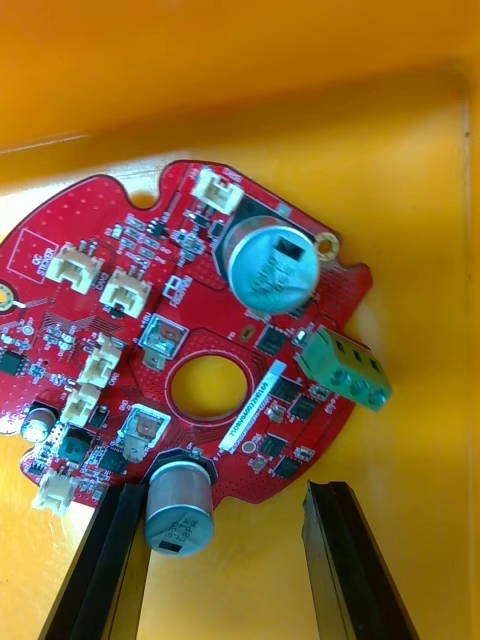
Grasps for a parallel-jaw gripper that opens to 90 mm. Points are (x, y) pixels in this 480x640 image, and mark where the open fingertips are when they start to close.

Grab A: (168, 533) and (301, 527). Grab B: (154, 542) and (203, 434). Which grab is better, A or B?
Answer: B

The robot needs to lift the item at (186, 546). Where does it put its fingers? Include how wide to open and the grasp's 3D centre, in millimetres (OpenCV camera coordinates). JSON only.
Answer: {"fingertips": [[102, 497], [249, 485]], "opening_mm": 37, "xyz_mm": [-14, 46, 100]}

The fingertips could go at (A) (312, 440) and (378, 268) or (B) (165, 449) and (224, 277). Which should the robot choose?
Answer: A

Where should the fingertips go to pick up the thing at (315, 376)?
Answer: [[307, 415], [380, 305]]

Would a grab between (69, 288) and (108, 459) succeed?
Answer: No

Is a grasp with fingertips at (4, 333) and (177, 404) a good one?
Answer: Yes

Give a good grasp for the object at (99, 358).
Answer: [[30, 350], [151, 400]]

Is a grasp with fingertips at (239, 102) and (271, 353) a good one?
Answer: Yes

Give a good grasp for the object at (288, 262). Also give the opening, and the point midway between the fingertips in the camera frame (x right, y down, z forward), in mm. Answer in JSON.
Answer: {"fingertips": [[165, 256], [348, 213]], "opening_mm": 38, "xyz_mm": [6, -15, 79]}

